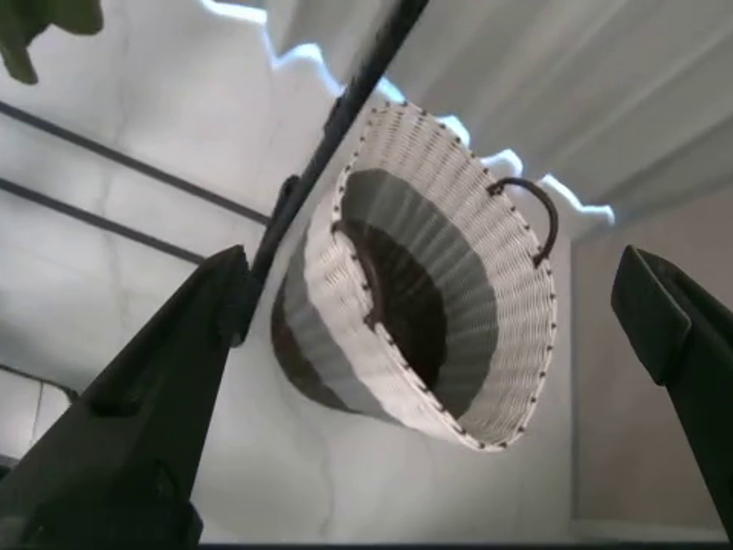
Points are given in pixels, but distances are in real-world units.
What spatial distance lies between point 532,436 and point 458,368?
410 millimetres

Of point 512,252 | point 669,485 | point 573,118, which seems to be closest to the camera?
point 512,252

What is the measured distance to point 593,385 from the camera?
121.8 centimetres

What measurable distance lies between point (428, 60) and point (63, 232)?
2.897 feet

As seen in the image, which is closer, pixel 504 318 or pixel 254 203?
pixel 504 318

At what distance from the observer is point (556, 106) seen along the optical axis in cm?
119.7

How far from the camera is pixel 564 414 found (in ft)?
4.00

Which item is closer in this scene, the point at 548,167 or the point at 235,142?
the point at 235,142

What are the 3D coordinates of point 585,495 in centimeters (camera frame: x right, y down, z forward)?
(51.4, 51.8, 112.3)

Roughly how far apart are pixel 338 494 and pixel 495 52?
3.368ft

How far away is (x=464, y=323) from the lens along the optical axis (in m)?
0.92

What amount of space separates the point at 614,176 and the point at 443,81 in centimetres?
56.3

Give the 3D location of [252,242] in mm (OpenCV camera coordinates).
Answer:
(-239, -70, 1065)

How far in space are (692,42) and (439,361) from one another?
2.735 ft

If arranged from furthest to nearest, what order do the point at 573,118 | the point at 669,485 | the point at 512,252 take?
the point at 573,118 > the point at 669,485 > the point at 512,252

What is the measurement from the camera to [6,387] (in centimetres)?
61.2

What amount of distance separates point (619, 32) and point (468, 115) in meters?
0.43

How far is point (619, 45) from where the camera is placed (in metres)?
1.01

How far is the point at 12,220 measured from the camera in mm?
905

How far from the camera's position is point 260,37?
124.6 centimetres

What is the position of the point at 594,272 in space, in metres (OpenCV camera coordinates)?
(0.648, -0.007, 1.363)

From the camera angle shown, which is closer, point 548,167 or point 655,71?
point 655,71

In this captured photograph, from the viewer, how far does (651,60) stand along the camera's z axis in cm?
102.0
